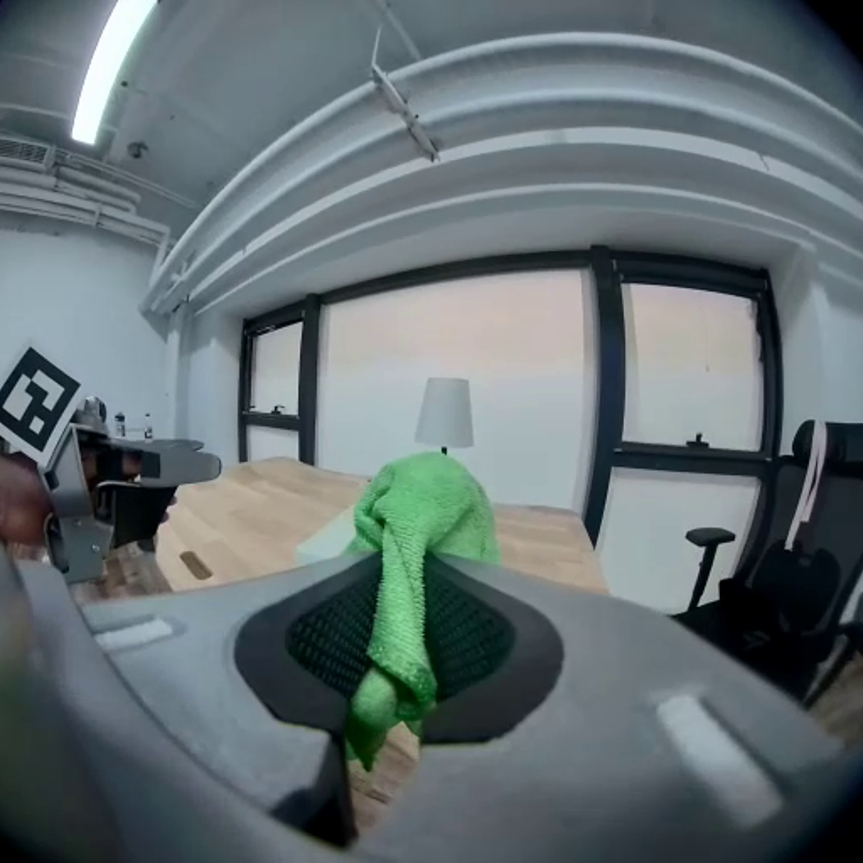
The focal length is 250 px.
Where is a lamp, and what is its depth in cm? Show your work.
Location: (444, 423)
Opposite edges: (420, 415), (471, 415)
Size in pixels = 471 − 420 = 51 px
Physical size ≈ 12.4 cm
Distance = focal length × physical size / size in pixels = 250 × 12.4 / 51 = 60.8 cm
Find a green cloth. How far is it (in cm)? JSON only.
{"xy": [422, 504], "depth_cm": 10.3}
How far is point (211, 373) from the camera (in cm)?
182.9
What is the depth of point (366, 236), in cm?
100.6
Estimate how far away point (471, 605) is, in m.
0.067
